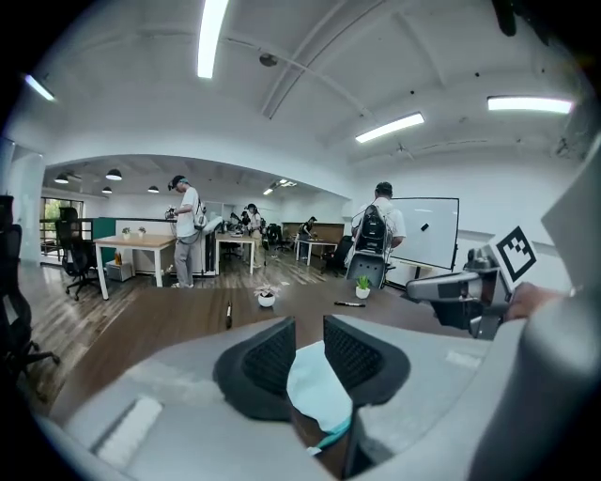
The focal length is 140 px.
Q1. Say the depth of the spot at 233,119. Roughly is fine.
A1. Around 200 cm

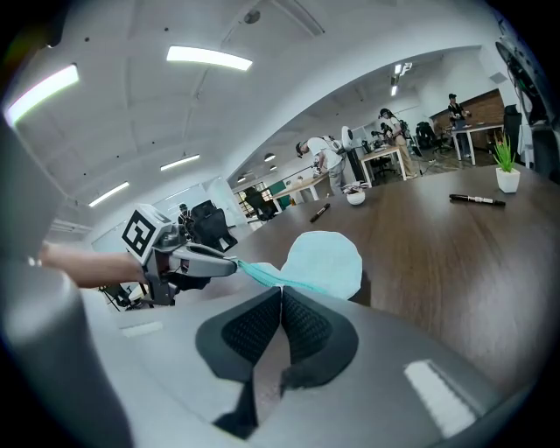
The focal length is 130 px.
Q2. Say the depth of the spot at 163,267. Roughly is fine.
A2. Around 15 cm

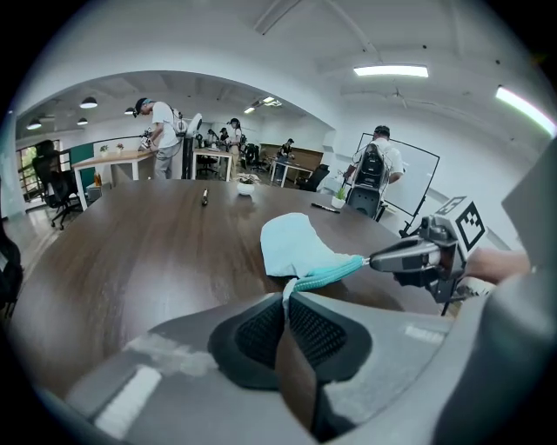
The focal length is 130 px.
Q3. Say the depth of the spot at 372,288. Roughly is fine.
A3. Around 22 cm

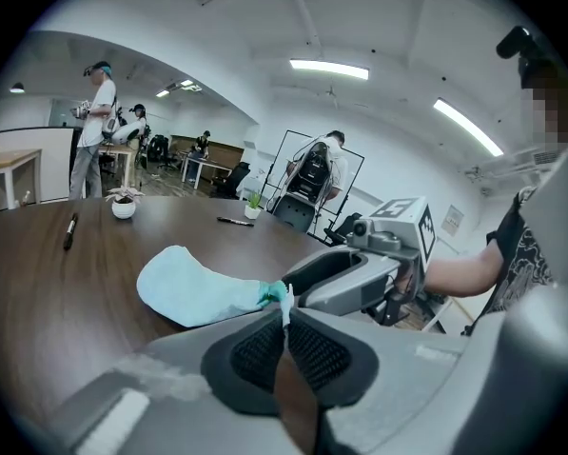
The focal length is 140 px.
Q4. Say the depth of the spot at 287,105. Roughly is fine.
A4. Around 292 cm

